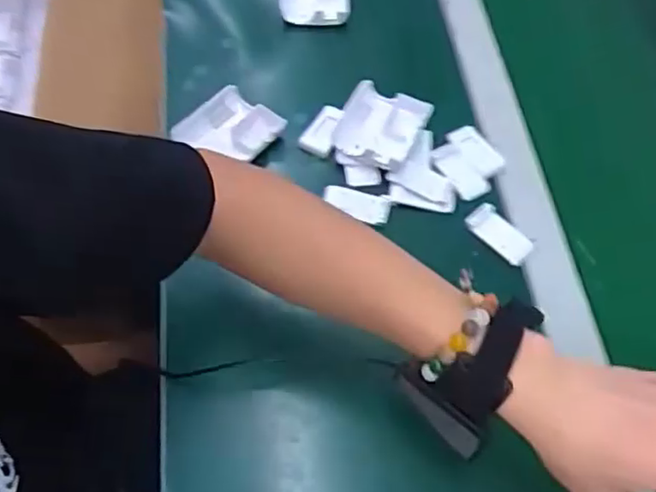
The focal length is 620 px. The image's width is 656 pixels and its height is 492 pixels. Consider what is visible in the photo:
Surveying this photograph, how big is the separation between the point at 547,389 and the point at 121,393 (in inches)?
11.82

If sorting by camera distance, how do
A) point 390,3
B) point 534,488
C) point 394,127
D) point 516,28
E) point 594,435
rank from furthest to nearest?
1. point 516,28
2. point 390,3
3. point 394,127
4. point 534,488
5. point 594,435

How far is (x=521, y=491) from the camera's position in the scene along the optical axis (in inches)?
16.39

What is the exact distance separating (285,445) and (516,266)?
23.7cm

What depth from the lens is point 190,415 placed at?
448mm

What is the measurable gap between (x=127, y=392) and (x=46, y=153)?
21.8 cm

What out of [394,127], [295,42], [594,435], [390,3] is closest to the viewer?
[594,435]

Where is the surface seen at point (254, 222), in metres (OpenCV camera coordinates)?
(-0.043, -0.014, 0.362)

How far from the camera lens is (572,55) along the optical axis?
3.169 feet

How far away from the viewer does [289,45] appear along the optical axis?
30.91 inches

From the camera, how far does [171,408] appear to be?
0.450 m

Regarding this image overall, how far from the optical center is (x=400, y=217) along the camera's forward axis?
0.538 m

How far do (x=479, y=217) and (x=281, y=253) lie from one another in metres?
0.234

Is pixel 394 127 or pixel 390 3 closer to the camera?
pixel 394 127

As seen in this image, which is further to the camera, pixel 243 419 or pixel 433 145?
pixel 433 145

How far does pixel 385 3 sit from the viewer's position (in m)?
0.702

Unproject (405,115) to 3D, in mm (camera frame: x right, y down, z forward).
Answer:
(71, -120, 570)

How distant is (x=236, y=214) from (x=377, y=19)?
1.473 ft

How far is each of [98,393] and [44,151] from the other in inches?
8.61

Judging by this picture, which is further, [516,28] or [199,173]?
[516,28]

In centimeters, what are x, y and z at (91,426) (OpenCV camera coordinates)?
(-17.3, 13.2, 45.2)

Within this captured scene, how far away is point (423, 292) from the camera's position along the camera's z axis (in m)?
0.355

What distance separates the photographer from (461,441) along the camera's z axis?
1.265 feet
